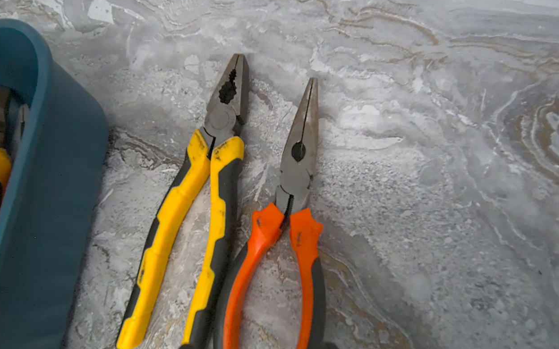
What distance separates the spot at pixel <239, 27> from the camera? 22.1 cm.
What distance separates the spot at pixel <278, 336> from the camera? 15.4 cm.
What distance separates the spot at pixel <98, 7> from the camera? 25.4 cm.
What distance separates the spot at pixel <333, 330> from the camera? 15.1 cm.
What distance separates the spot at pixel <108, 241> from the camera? 18.6 cm.
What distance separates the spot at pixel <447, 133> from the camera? 17.3 cm.
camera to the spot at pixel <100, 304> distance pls 17.4 cm.
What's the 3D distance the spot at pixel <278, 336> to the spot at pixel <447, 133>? 13.7 cm.
